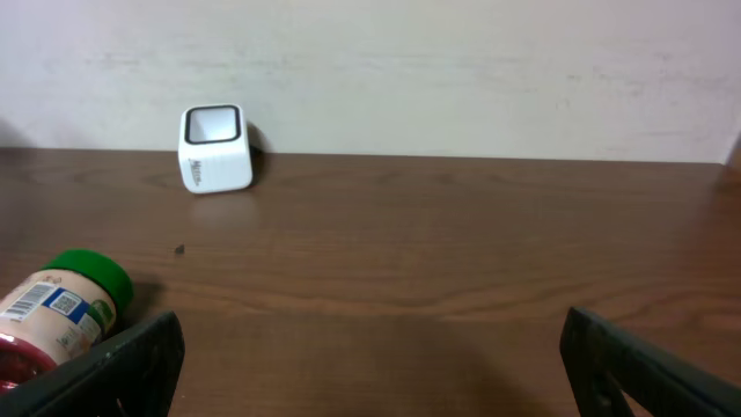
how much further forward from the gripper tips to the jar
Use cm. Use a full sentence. The fingertips would draw even with the jar after a forward move of 12.0 cm.
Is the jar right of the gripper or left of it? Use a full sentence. To reach the jar, the hand has to go left.
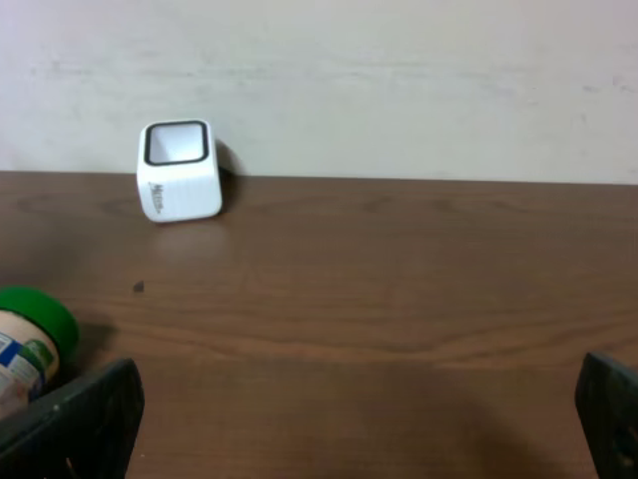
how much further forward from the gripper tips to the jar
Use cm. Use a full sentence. The fingertips would draw even with the jar after a forward move of 12.4 cm.
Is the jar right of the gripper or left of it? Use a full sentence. To reach the jar, the hand has to go left.
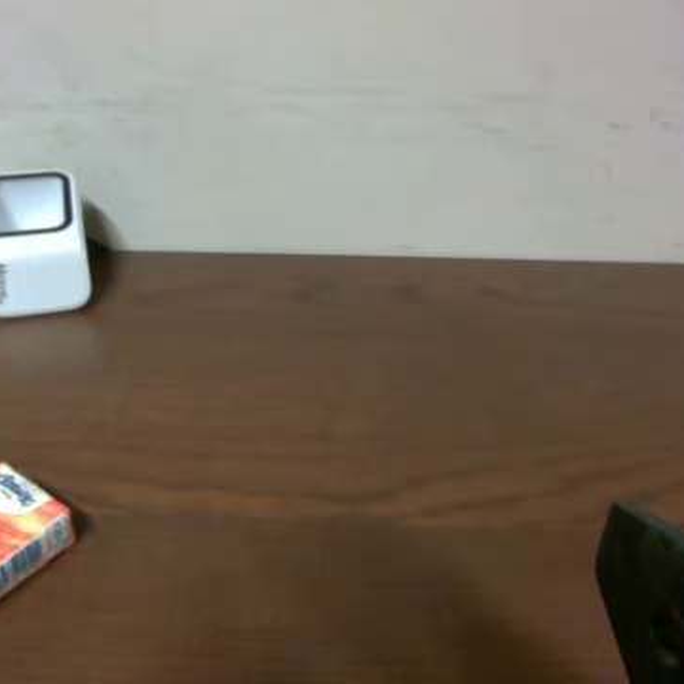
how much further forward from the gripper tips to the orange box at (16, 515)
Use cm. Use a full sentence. The fingertips would draw even with the orange box after a forward move of 14.9 cm.
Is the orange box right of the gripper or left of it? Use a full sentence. To reach the orange box, the hand has to go left.
